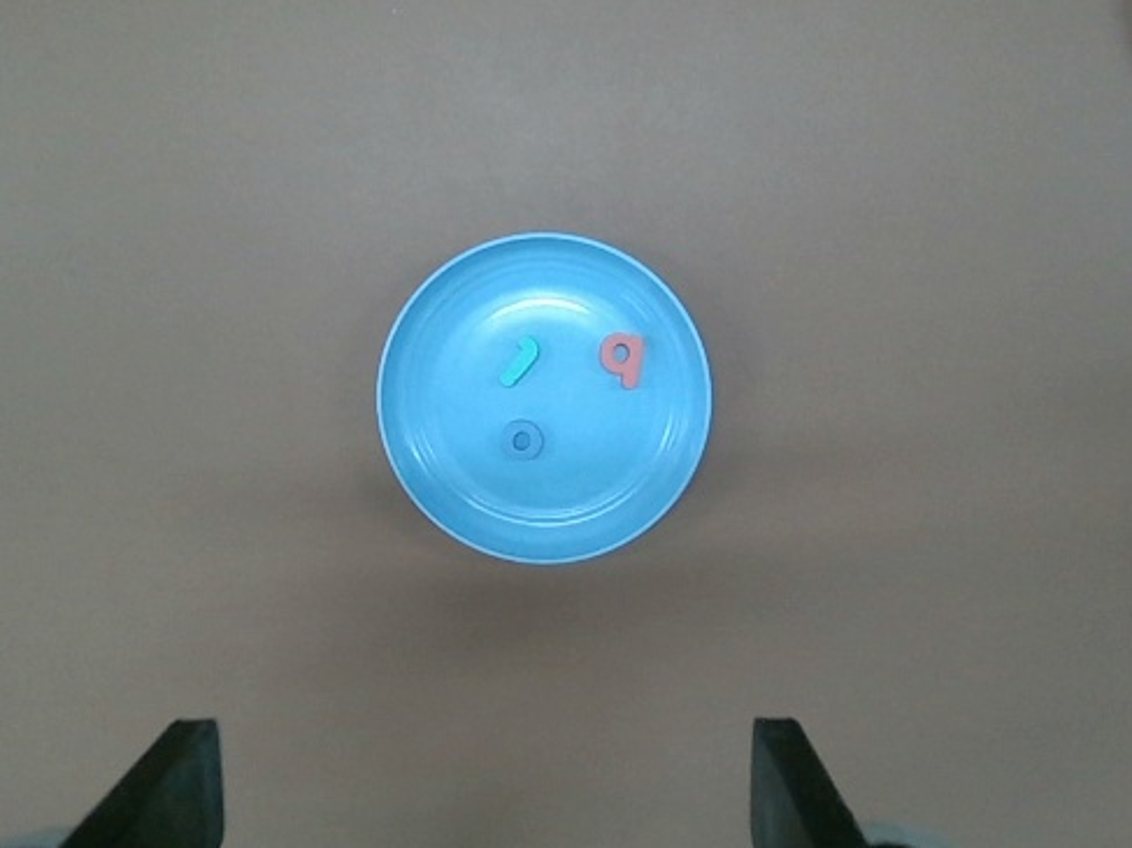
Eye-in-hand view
Width across the blue plate, please. In cm, please.
Answer:
Best guess: 19.7 centimetres.
At what distance from the camera does the blue plate appear in cm?
Answer:
The depth is 54.6 centimetres.
